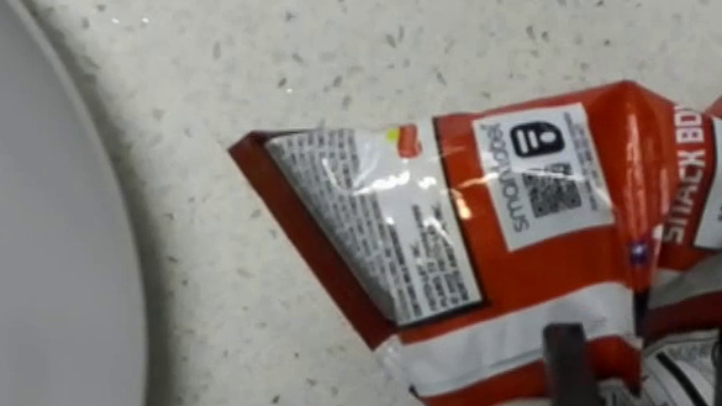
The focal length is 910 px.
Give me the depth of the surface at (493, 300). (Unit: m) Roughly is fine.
Around 0.17 m.
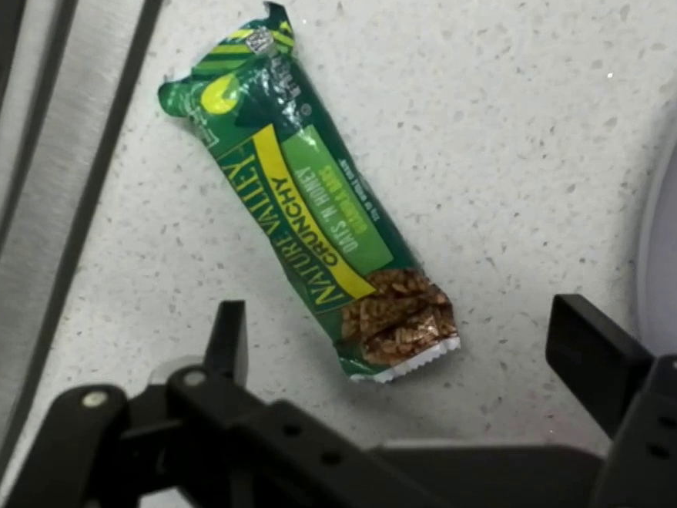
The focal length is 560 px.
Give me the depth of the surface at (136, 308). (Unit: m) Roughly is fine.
Around 0.23 m.
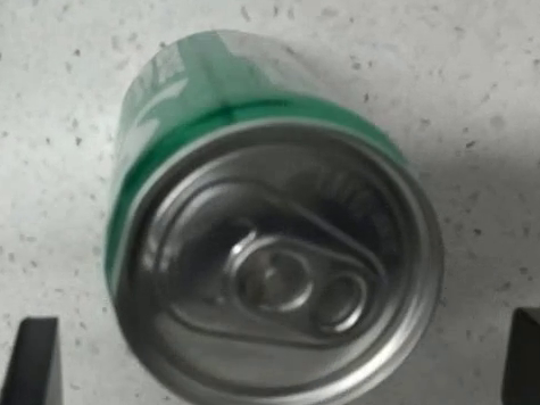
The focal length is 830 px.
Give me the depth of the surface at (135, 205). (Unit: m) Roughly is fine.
Around 0.13 m.
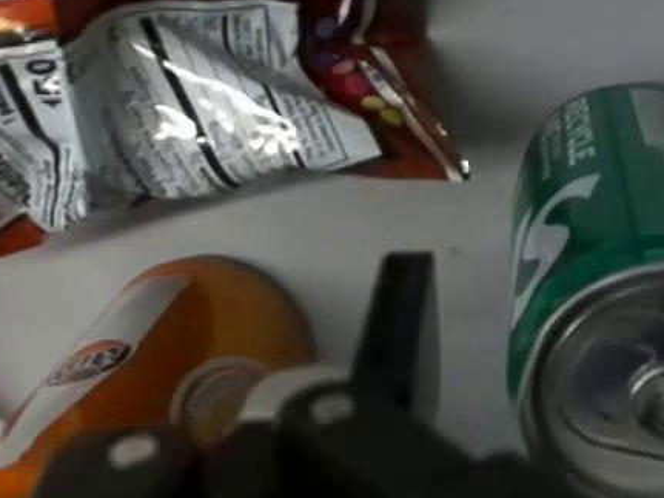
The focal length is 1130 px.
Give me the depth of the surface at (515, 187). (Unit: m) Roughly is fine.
Around 0.27 m.
